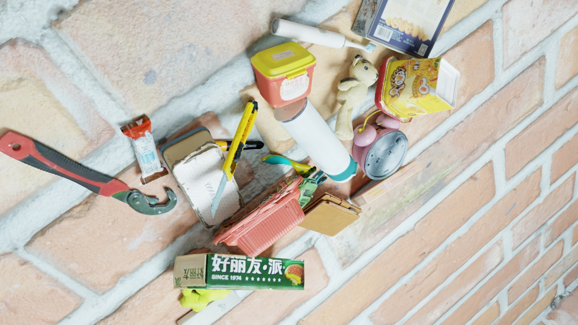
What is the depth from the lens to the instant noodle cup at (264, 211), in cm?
74.2
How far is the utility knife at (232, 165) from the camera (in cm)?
65.7
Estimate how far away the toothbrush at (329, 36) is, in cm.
71.1
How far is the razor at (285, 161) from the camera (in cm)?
79.6
